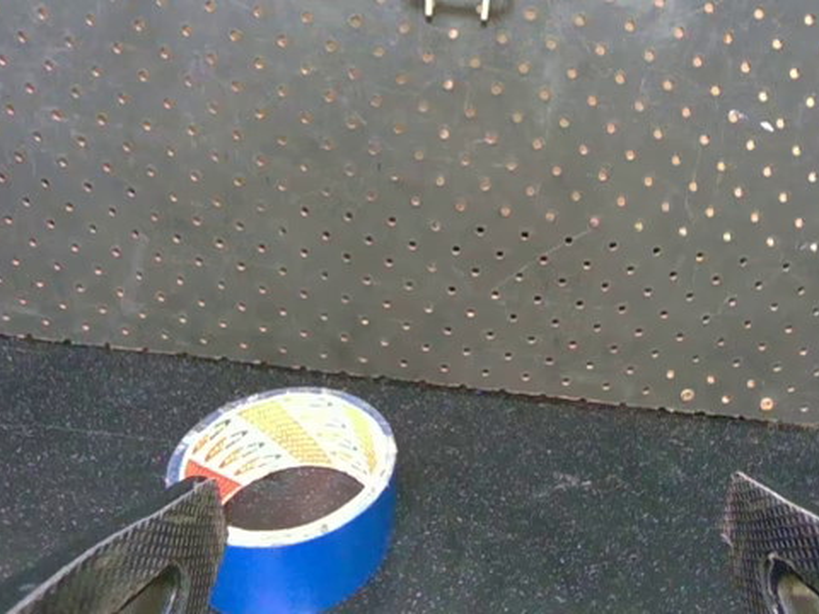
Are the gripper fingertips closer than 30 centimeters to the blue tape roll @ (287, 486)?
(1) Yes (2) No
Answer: (1)
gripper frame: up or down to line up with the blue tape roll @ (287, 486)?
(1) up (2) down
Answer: (2)
